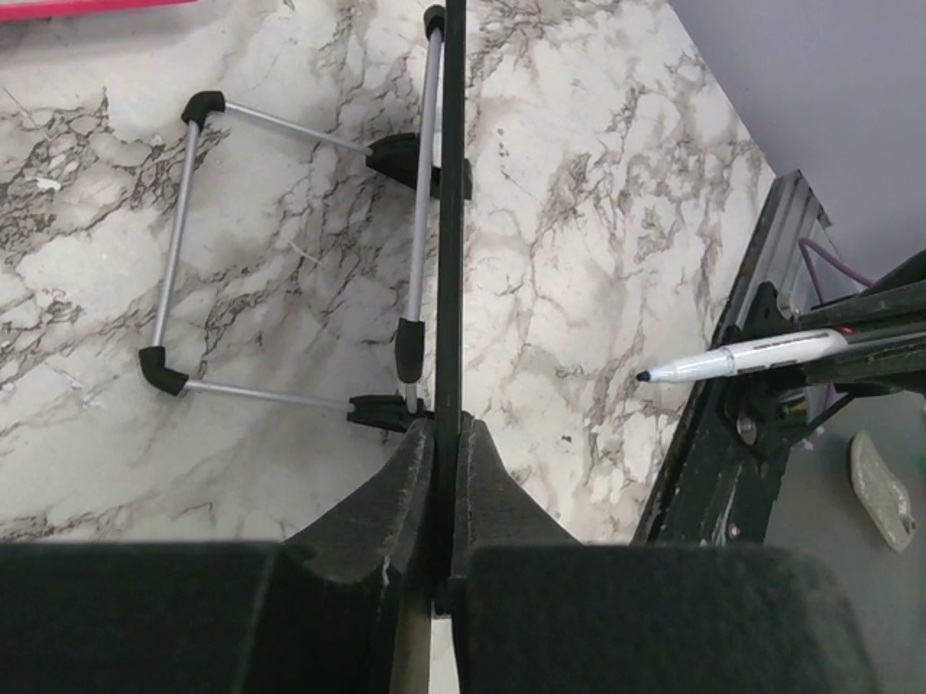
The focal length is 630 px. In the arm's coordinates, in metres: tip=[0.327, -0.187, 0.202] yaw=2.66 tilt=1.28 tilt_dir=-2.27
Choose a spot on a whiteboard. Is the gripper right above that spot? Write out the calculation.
Whiteboard: pixel (449, 217)
Where the gripper would land: (225, 502)
Offset right in the picture ≈ -0.012 m, ignoring height (the point only appears right of the landing spot because of the viewpoint)
Offset up in the picture ≈ 0.047 m
Picture right, in the arm's axes = (cos(yaw), sin(yaw)) = (cos(2.66), sin(2.66)) = (-0.886, 0.463)
Picture up, in the arm's axes = (-sin(yaw), cos(yaw)) = (-0.463, -0.886)
Move = offset right × picture right + offset up × picture up = -0.012 × (-0.886, 0.463) + 0.047 × (-0.463, -0.886) = (-0.011, -0.047) m
New position = tip + move = (0.327, -0.187) + (-0.011, -0.047) = (0.316, -0.234) m
Distance to move = √((-0.011)² + (-0.047)²) = 0.048 m
Lined up (within 0.02 m)? 0.048 ≥ 0.02, so no
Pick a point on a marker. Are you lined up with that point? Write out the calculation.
Marker: pixel (744, 357)
Where the gripper would land: (225, 502)
Offset right in the picture ≈ 0.099 m
Offset up in the picture ≈ 0.034 m
Picture right, in the arm's axes = (cos(yaw), sin(yaw)) = (cos(2.66), sin(2.66)) = (-0.886, 0.463)
Picture up, in the arm's axes = (-sin(yaw), cos(yaw)) = (-0.463, -0.886)
Move = offset right × picture right + offset up × picture up = 0.099 × (-0.886, 0.463) + 0.034 × (-0.463, -0.886) = (-0.103, 0.016) m
New position = tip + move = (0.327, -0.187) + (-0.103, 0.016) = (0.224, -0.171) m
Distance to move = √((-0.103)² + 0.016²) = 0.104 m
Lined up (within 0.02 m)? 0.104 ≥ 0.02, so no
